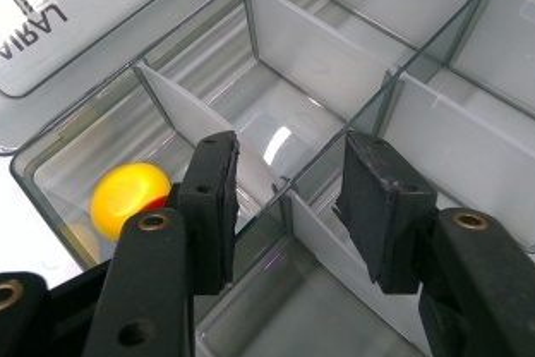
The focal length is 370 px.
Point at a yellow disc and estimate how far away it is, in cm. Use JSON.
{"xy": [132, 187], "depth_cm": 12.6}
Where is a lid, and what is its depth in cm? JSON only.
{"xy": [16, 57], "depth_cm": 18.4}
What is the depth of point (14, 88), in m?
0.176
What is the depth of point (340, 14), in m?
0.175
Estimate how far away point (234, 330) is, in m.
0.120
